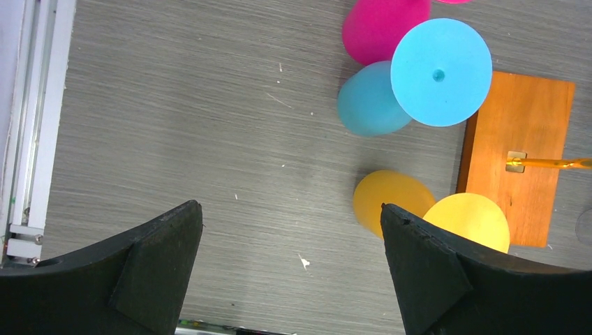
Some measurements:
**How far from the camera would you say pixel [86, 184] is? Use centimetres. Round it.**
Around 36cm

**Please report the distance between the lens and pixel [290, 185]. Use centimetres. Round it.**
Around 38cm

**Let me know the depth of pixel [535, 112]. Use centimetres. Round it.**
Around 37cm

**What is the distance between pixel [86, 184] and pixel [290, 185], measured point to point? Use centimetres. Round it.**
Around 24cm

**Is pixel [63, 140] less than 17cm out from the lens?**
No

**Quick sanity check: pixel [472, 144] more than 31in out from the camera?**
No

